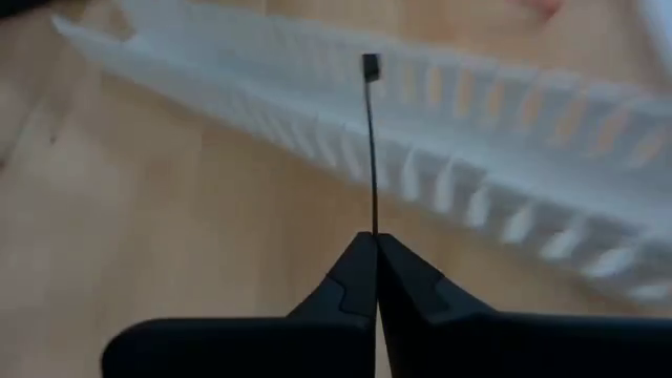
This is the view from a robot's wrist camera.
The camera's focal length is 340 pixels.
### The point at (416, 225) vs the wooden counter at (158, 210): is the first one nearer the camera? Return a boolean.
True

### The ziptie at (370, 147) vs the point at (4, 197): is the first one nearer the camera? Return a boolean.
True

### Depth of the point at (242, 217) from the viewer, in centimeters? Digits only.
18.8

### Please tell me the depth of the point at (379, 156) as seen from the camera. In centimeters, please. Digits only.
14.6

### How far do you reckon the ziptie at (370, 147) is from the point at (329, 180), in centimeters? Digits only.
4.9

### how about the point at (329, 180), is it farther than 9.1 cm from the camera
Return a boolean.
True

